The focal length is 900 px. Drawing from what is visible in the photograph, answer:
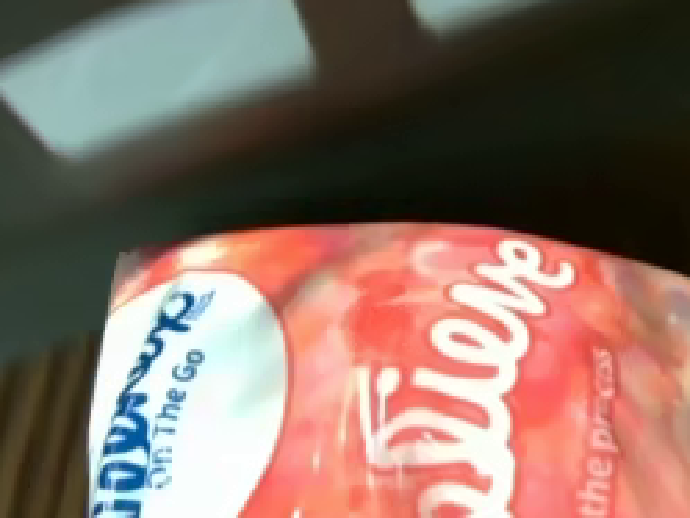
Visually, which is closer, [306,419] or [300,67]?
[306,419]

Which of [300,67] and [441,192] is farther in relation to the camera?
[441,192]

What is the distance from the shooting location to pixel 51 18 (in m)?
0.07

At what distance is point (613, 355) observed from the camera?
0.07 m

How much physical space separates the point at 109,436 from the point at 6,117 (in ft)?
0.10

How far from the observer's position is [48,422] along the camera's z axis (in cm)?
12.9

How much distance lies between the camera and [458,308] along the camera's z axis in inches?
2.81

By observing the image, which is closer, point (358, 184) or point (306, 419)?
point (306, 419)

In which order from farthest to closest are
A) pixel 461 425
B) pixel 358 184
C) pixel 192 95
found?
pixel 358 184 > pixel 192 95 > pixel 461 425

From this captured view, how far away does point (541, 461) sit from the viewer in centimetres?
6.4

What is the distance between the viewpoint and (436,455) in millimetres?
65

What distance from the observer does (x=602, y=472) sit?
64 millimetres

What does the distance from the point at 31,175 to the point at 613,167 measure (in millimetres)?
80

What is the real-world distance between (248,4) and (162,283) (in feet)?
0.08

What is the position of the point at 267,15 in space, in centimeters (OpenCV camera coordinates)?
(-0.7, -2.2, 8.1)

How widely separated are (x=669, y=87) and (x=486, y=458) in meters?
0.07

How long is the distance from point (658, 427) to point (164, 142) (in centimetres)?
5.5

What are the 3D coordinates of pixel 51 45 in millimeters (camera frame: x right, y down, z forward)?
(-24, -18, 78)

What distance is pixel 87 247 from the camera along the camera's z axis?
108mm

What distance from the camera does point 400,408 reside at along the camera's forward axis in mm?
67

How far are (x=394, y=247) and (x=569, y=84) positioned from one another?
0.04 meters

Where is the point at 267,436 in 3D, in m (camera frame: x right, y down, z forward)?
(-0.006, 0.013, 0.068)

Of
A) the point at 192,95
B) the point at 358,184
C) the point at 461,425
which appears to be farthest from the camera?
the point at 358,184
